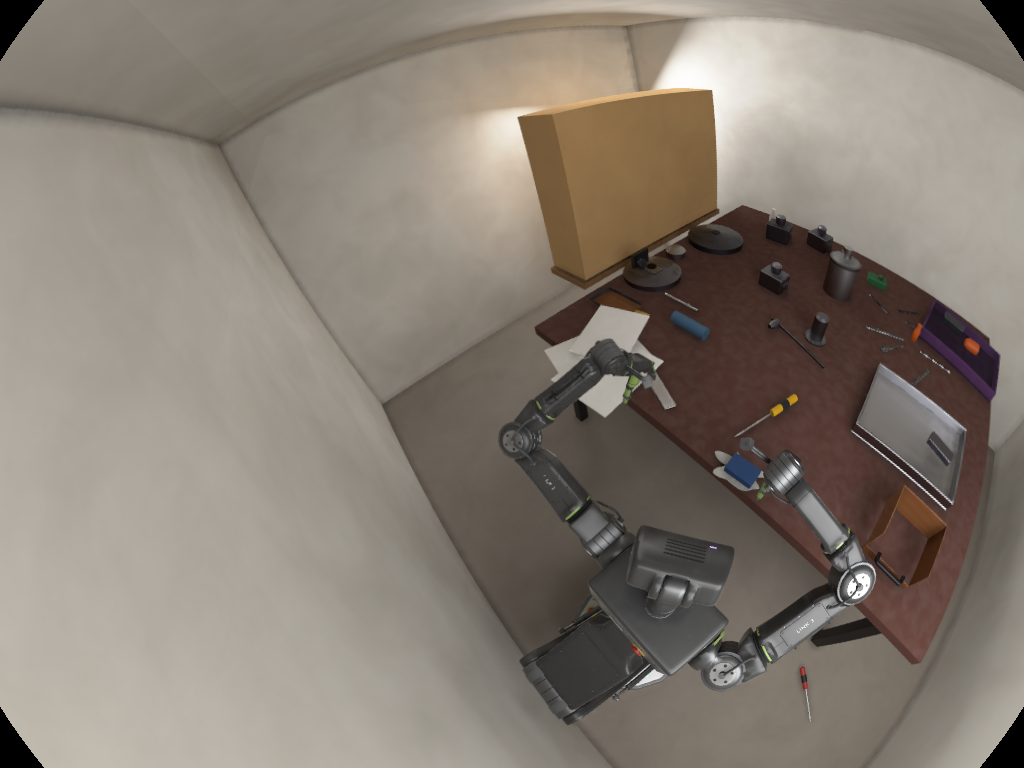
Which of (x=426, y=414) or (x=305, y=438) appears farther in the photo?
(x=426, y=414)

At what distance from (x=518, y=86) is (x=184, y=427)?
2.752 m

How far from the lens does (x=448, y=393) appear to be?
9.070 feet

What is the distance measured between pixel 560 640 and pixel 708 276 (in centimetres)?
181.6

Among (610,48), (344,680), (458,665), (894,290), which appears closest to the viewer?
(344,680)

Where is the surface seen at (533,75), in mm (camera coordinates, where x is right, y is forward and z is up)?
(156, 1977, 2234)

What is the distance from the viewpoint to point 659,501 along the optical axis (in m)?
1.786

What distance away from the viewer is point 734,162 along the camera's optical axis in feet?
7.134

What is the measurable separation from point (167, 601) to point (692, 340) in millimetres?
1709

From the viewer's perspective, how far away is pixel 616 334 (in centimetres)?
152.0

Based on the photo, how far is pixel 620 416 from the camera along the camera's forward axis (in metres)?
2.225

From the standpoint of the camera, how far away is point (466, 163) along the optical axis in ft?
7.135

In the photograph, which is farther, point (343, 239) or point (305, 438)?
point (343, 239)

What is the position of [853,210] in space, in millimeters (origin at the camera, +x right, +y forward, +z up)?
(2353, 1515, 1195)

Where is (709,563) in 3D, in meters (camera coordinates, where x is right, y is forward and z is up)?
(0.306, 0.460, -0.278)

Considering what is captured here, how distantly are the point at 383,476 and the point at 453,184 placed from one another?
191.9cm

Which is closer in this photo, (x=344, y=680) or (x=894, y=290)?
(x=344, y=680)

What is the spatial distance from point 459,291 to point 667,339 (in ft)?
5.679

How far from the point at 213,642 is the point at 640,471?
79.54 inches

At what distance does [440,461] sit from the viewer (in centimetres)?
234.8

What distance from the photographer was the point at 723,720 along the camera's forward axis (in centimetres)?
92.4

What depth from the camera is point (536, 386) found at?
2.581m

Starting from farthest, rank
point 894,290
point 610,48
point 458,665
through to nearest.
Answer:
point 610,48 → point 894,290 → point 458,665
